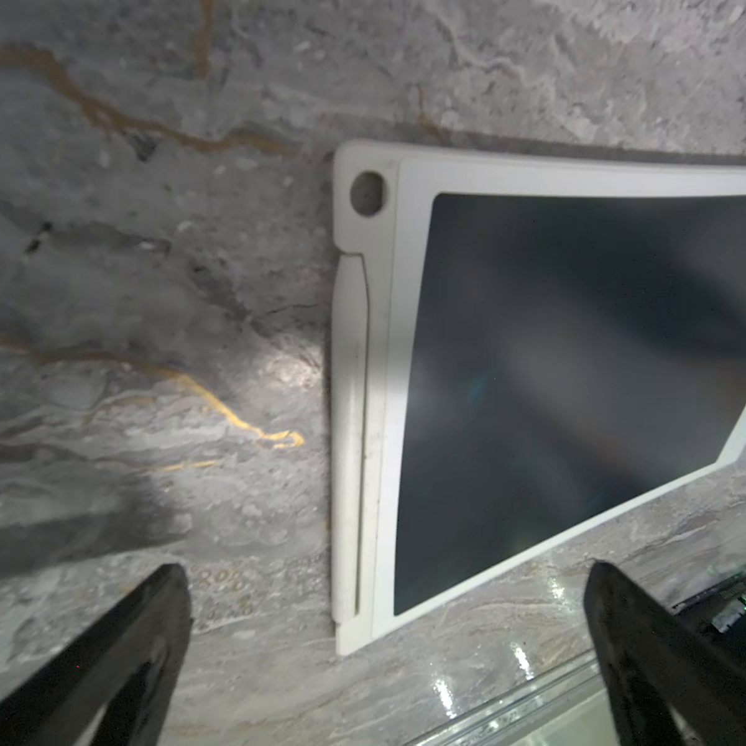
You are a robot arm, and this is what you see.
**To get the white drawing tablet to the horizontal middle of the wrist-camera image, which way does it need to be moved sideways?**
left

**Which vertical direction in image space decreases the gripper's distance from the white drawing tablet?**
up

